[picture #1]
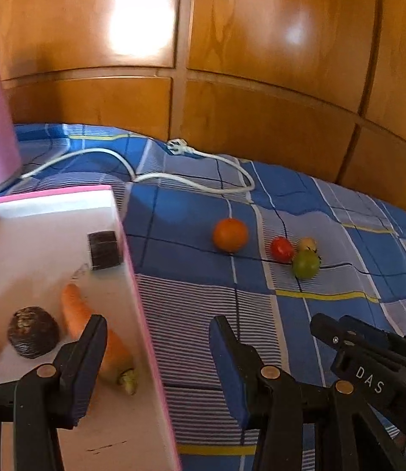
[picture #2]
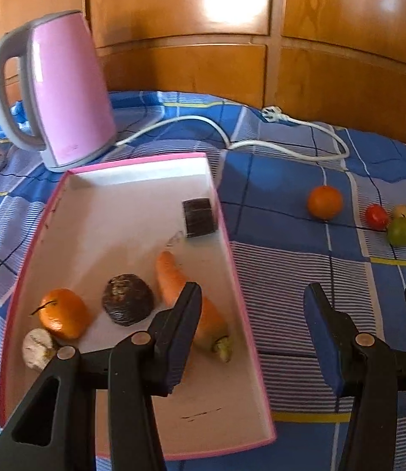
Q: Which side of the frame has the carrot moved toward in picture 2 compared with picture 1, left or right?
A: Right.
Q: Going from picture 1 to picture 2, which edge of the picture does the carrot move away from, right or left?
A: Left.
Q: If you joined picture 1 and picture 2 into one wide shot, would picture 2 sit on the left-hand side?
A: Yes.
